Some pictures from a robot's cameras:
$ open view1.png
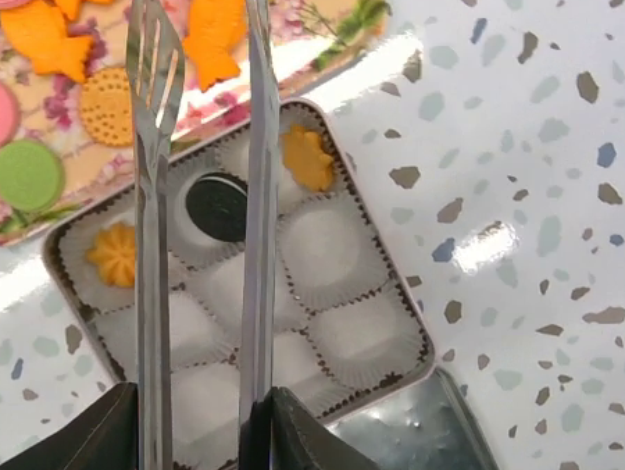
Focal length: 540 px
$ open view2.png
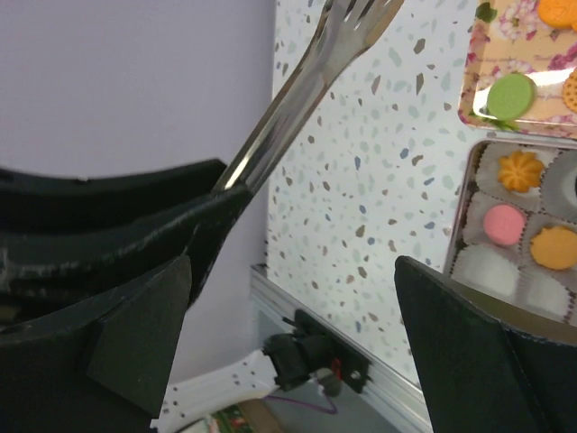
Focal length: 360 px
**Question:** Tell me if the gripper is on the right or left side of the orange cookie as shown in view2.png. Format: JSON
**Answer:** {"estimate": "left"}

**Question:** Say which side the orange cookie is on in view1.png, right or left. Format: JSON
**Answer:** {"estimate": "left"}

